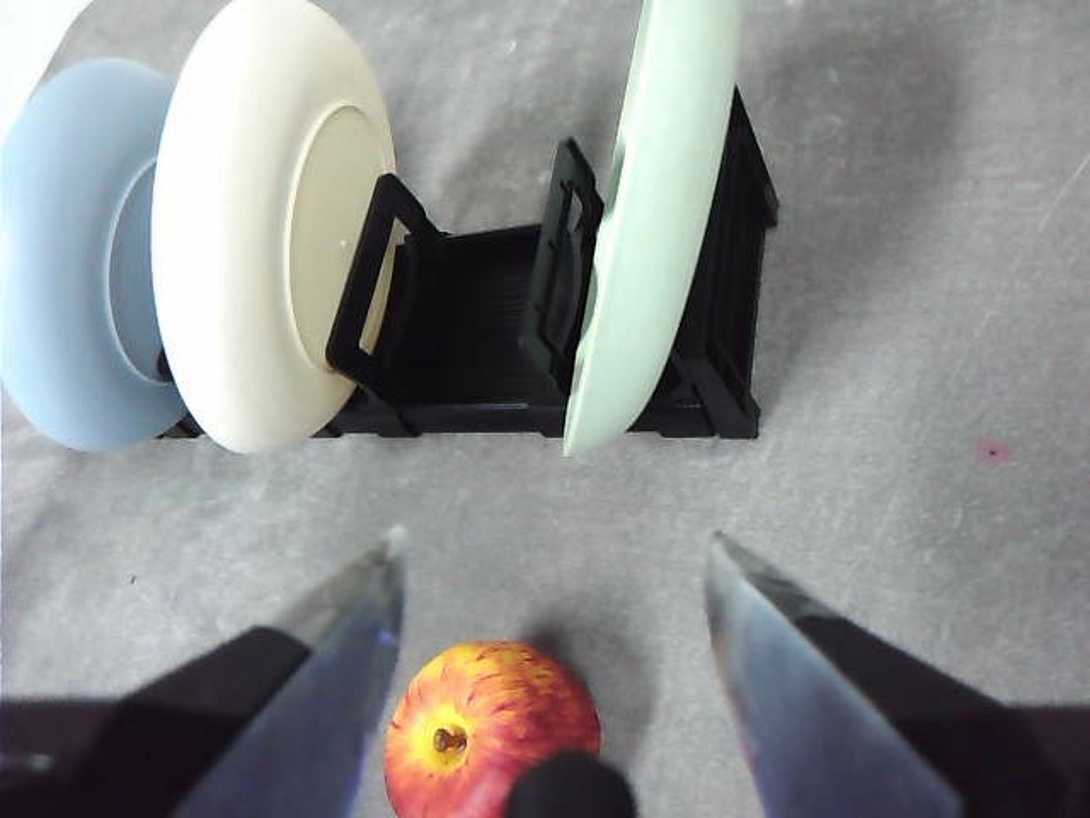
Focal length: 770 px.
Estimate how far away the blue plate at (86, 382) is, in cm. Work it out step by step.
Actual size ≈ 16.2 cm
Edge pixels: (79, 64), (96, 449)
Apparent size = √((96 − 79)² + (449 − 64)²) = 385 px
Distance from the camera = focal length × actual size / apparent size = 770 × 16.2 / 385 = 32.4 cm
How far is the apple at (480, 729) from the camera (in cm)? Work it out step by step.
Actual size ≈ 7.4 cm
Edge pixels: (389, 729), (598, 729)
Apparent size = 598 − 389 = 209 px
Distance from the camera = focal length × actual size / apparent size = 770 × 7.4 / 209 = 27.3 cm
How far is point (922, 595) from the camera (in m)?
0.27
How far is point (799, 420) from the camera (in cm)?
31.1
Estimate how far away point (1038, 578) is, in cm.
25.4
